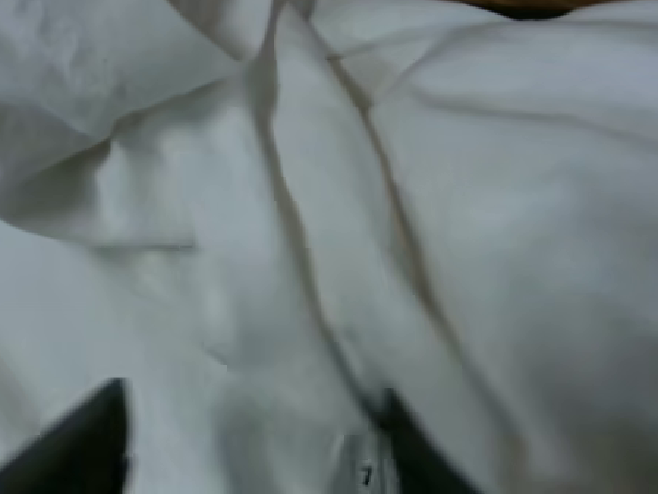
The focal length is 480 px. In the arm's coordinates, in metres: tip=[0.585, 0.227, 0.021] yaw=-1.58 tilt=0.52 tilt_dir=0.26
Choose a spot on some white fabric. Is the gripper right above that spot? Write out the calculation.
White fabric: pixel (239, 194)
Going straight down, the gripper lands at: (282, 377)
Gap right in the picture ≈ -0.009 m
Gap up in the picture ≈ 0.044 m
Picture right, in the arm's axes = (cos(yaw), sin(yaw)) = (cos(-1.58), sin(-1.58)) = (-0.009, -1.000)
Picture up, in the arm's axes = (-sin(yaw), cos(yaw)) = (1.000, -0.009)
Move = gap right · picture right + gap up · picture up = -0.009 · (-0.009, -1.000) + 0.044 · (1.000, -0.009) = (0.044, 0.009) m
Goal = tip + move = (0.585, 0.227) + (0.044, 0.009) = (0.629, 0.236) m
Distance to move = √(0.044² + 0.009²) = 0.045 m
Lined up (within 0.02 m)? 0.045 ≥ 0.02, so no
